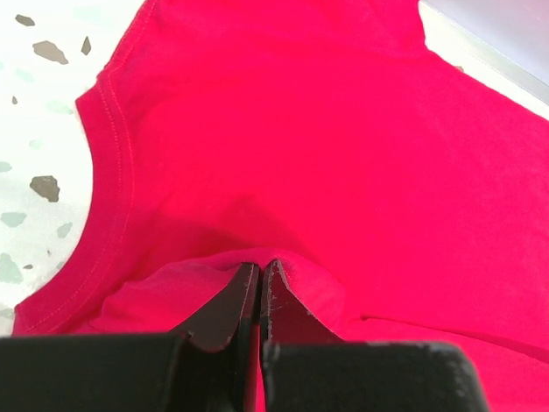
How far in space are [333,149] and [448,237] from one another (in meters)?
0.152

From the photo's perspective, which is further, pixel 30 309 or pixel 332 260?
pixel 332 260

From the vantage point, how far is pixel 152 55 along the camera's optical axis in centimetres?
24.0

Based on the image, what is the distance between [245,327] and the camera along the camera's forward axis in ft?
0.263

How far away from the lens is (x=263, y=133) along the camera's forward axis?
27.1 centimetres

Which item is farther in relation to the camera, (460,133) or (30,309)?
(460,133)

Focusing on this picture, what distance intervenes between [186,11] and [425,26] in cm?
22.2

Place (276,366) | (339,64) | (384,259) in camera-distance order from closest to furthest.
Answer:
1. (276,366)
2. (339,64)
3. (384,259)

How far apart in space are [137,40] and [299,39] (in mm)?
123

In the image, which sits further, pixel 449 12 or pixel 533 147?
pixel 533 147

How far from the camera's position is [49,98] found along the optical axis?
227 mm

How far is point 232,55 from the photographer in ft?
0.849

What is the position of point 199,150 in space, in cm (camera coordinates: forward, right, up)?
(25.6, -5.6, 4.1)

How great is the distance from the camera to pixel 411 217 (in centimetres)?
31.8

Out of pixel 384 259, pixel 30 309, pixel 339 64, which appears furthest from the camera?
pixel 384 259

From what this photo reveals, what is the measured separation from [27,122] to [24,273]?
99 millimetres

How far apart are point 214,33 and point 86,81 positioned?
0.316 feet

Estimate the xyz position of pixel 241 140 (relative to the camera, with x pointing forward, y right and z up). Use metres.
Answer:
(0.265, -0.026, 0.050)

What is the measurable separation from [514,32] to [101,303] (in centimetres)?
44.8

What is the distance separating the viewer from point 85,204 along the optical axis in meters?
0.235

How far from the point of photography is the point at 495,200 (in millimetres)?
352

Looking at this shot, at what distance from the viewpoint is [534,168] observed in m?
0.369

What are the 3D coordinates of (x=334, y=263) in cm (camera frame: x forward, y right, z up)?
(29.4, 5.1, -5.0)
